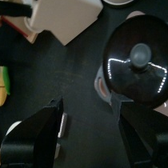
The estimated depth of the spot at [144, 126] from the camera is 84 millimeters.
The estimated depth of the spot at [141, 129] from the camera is 87 millimeters.
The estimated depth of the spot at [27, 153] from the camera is 69 millimeters.
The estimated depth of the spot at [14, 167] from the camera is 68 millimeters.
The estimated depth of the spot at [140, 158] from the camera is 103 millimeters.
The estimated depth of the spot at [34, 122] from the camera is 89 millimeters.
